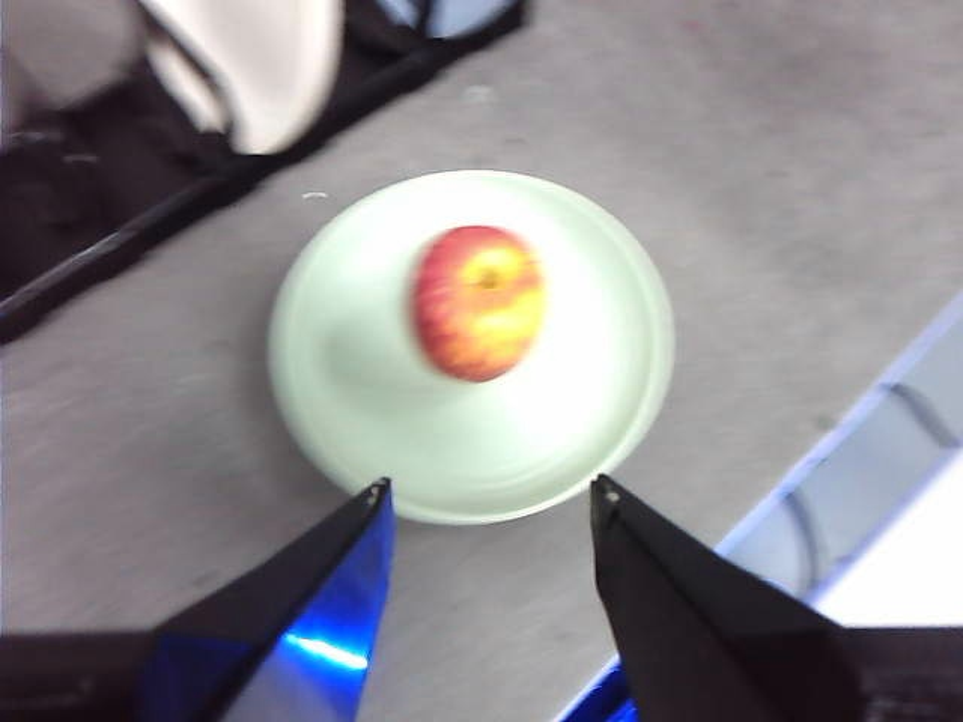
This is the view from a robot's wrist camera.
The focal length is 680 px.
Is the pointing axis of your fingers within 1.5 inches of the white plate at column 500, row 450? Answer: No
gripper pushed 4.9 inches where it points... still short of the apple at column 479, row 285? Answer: Yes
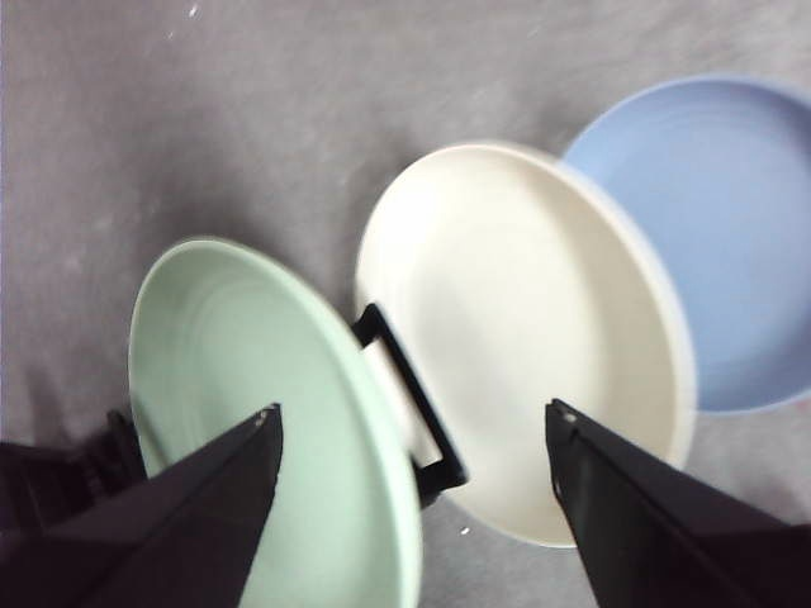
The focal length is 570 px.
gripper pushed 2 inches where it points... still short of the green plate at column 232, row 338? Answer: Yes
